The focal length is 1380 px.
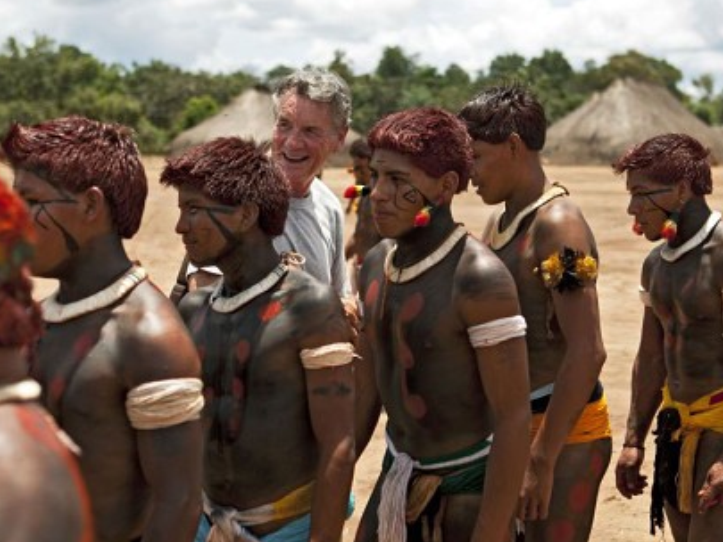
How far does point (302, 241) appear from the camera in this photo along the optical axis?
17.9 ft

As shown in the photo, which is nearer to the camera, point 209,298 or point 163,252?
point 209,298

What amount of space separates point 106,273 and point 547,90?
206 feet

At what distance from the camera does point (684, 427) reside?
5.86 meters

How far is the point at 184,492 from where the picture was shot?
343 centimetres

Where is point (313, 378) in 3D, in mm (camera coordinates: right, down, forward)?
(-150, 335, 4270)

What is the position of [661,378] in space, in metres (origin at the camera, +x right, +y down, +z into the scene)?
(1.36, 0.49, 6.24)

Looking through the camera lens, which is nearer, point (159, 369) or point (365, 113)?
point (159, 369)

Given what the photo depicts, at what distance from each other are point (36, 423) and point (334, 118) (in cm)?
354

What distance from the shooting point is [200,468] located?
350 centimetres

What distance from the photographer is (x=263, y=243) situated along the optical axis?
14.6ft

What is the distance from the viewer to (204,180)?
4349 millimetres

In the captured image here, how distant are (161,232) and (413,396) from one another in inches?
728

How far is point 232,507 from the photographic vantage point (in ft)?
14.6

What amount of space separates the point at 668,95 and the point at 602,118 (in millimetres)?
3263

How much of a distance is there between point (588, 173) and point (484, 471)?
117 feet

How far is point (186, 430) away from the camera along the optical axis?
346 cm

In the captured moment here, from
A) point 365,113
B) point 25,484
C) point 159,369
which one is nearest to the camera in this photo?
point 25,484

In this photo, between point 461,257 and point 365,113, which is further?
point 365,113

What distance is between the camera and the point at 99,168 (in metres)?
3.73

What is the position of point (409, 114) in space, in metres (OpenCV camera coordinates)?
(0.16, -0.53, 4.64)

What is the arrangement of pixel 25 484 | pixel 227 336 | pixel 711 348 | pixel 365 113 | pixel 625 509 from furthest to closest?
pixel 365 113 > pixel 625 509 > pixel 711 348 > pixel 227 336 > pixel 25 484

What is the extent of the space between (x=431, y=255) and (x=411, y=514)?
865mm
